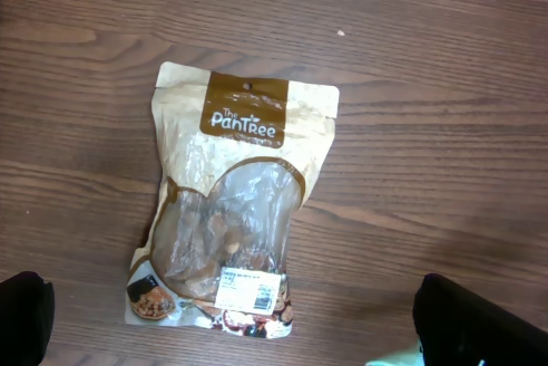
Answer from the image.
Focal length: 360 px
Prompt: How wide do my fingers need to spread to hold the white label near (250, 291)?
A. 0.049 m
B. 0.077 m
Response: A

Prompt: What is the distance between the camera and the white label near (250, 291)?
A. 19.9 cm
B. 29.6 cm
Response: B

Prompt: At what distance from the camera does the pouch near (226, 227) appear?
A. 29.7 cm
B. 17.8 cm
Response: A

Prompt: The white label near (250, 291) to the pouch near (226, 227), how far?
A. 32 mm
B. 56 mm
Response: B

